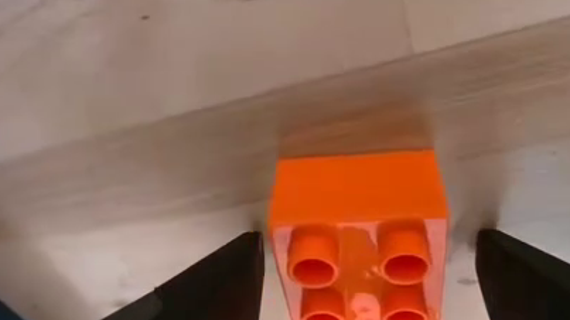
What depth does the camera see the orange block @ x=358, y=273 at?
84 mm.
What depth does the camera see the point at x=516, y=128 at?
84 mm.
What depth does the camera see the point at x=79, y=201 at?
109 mm.
What depth does the camera see the point at x=243, y=225 at?
109 mm.
